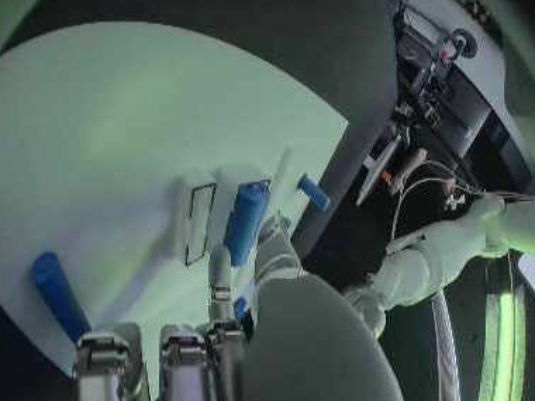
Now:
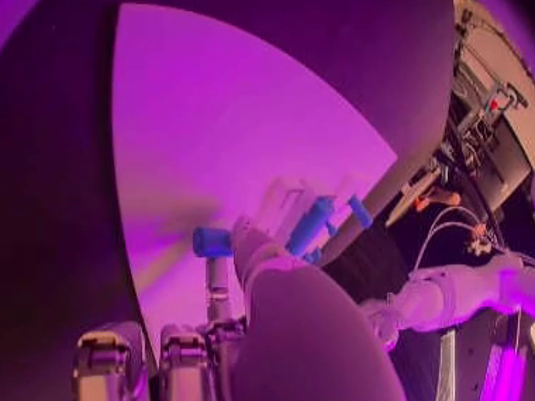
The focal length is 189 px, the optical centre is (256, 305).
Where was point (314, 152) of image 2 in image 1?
[224, 130]
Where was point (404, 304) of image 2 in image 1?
[386, 282]
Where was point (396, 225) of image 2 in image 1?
[366, 202]
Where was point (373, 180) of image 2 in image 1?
[326, 155]
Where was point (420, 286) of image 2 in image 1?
[400, 257]
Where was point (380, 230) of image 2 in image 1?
[352, 210]
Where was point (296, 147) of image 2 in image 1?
[190, 129]
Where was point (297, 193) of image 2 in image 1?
[210, 187]
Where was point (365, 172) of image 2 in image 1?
[311, 145]
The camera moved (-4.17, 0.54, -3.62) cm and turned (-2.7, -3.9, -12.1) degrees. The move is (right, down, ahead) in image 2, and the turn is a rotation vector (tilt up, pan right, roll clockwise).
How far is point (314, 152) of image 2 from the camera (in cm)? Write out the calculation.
In image 1: (224, 130)
Lens distortion: too large to triangulate
Depth by eye ≈ 13.3 cm
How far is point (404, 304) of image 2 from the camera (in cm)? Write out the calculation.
In image 1: (386, 282)
Lens distortion: too large to triangulate
Depth by eye ≈ 33.1 cm
